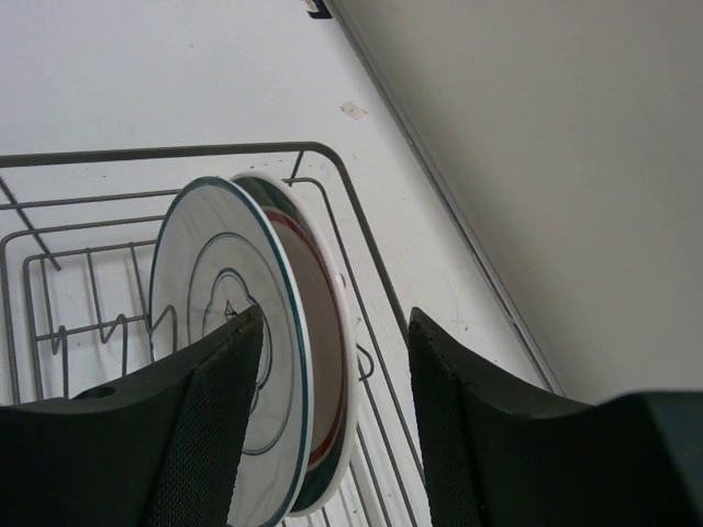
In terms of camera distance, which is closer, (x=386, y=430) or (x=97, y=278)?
(x=97, y=278)

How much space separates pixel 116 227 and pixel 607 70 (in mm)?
428

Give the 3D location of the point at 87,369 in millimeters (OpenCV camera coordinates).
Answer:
(-195, 73, 314)

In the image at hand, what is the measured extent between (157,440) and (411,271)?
0.400 metres

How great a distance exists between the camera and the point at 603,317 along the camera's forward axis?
0.407 m

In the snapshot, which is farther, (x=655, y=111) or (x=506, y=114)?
(x=506, y=114)

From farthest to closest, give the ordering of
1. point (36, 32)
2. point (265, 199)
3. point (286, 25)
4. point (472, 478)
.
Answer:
1. point (286, 25)
2. point (36, 32)
3. point (265, 199)
4. point (472, 478)

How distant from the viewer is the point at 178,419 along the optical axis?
0.079 m

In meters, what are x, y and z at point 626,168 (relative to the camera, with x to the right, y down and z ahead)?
(0.228, -0.084, 0.354)

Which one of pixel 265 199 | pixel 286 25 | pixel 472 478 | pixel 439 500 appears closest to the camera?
pixel 472 478

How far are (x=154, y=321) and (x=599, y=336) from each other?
40.2 cm

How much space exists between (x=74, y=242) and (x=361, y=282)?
25.3cm

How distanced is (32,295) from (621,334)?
0.499m

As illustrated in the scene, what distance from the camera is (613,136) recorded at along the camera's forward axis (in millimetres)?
355

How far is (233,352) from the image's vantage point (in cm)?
11.4

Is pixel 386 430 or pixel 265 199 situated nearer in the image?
pixel 265 199

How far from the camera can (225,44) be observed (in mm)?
489

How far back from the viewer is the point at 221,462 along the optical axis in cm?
10.5

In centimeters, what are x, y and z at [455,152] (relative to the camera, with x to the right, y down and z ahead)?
(12.1, -13.9, 50.4)

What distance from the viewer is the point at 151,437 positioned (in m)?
0.068

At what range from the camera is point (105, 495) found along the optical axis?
61mm

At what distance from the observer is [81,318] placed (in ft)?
1.071

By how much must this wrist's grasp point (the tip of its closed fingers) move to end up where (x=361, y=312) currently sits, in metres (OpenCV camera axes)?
(0.016, 0.024, 0.268)

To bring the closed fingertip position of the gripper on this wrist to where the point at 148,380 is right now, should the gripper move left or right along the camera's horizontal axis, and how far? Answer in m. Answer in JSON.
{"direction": "left", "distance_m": 0.034}

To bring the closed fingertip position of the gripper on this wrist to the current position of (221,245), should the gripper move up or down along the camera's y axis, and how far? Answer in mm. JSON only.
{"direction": "up", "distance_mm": 31}

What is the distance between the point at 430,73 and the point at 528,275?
10.26 inches

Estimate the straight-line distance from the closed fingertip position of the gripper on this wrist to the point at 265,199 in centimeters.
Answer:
10.8
